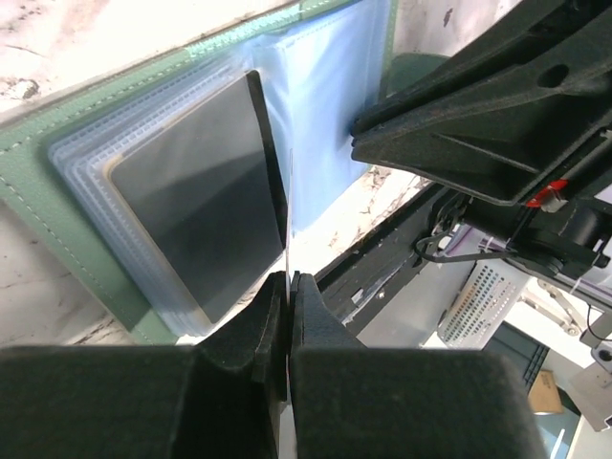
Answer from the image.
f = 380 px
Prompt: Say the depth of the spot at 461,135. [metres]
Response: 0.161 m

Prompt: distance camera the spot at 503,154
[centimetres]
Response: 16.1 cm

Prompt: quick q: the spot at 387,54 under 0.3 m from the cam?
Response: Yep

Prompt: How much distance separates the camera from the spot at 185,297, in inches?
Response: 5.3 in

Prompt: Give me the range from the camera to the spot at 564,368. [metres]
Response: 2.486 m

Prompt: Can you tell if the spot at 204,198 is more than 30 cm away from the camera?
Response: Nope

